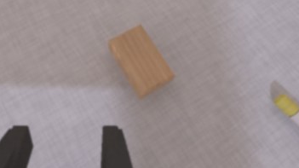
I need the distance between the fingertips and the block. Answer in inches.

2.8 inches

